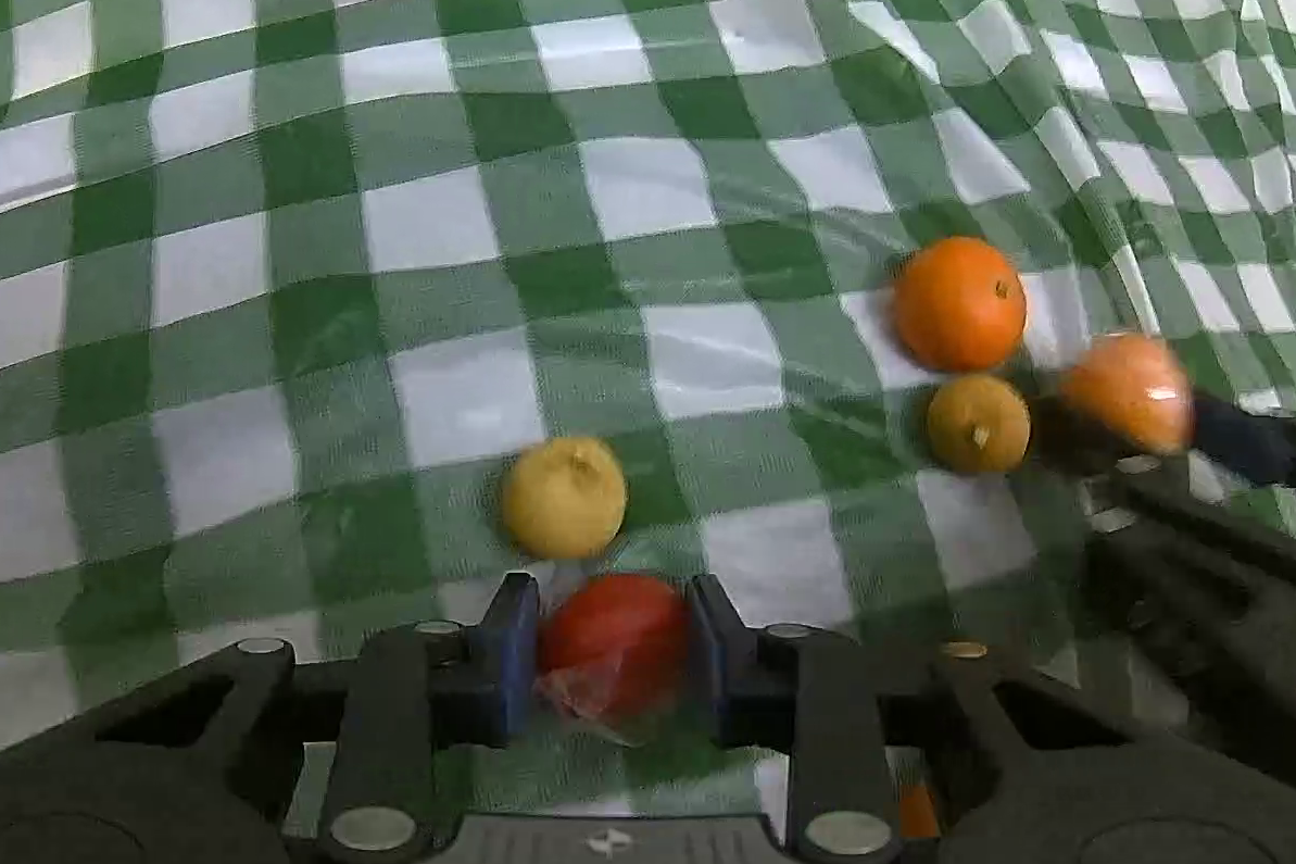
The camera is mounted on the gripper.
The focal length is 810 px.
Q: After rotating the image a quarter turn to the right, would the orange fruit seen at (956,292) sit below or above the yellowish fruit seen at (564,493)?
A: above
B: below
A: B
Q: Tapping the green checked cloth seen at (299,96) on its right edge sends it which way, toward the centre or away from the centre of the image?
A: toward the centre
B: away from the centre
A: B
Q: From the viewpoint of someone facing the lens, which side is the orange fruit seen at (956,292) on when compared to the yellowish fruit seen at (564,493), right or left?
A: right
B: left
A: B
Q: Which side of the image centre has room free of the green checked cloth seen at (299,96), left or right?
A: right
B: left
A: A
